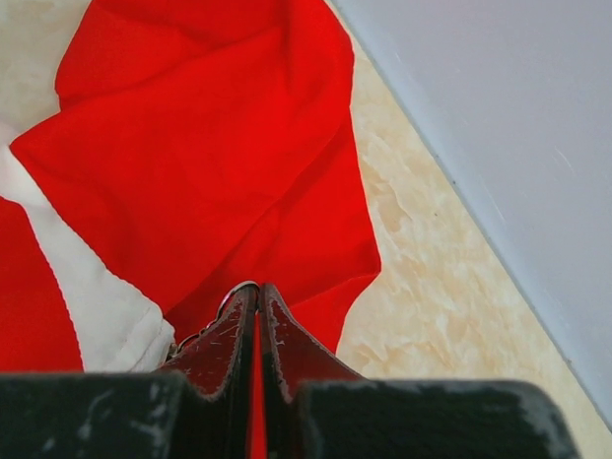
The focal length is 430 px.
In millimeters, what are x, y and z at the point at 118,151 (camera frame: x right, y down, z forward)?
(-84, -35, 185)

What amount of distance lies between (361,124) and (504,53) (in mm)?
113

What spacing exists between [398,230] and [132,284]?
198 mm

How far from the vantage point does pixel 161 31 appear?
21.4 centimetres

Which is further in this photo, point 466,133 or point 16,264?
point 466,133

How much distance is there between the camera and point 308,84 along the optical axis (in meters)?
0.253

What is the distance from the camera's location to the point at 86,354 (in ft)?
0.482

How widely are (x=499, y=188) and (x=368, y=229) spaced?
0.158m

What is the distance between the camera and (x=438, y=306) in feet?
1.042

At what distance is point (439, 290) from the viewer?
1.059ft

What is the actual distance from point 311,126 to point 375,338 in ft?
0.448

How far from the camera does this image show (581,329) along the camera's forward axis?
40.6 cm

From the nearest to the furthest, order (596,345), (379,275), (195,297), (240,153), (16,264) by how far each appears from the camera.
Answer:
1. (16,264)
2. (195,297)
3. (240,153)
4. (379,275)
5. (596,345)

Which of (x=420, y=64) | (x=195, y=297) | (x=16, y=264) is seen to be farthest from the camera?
(x=420, y=64)

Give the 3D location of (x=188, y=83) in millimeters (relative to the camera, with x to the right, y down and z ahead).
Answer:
(-59, -74, 211)

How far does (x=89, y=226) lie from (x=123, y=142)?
0.044 m

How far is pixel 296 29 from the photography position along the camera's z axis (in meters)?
0.251

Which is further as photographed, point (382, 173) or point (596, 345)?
point (596, 345)

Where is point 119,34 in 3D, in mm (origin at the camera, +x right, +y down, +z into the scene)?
(-92, -96, 202)

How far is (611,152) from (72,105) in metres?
0.344

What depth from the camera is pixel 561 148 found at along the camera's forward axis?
33.2 cm

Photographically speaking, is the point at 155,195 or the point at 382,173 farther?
the point at 382,173

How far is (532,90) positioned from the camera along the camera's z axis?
32.1 centimetres
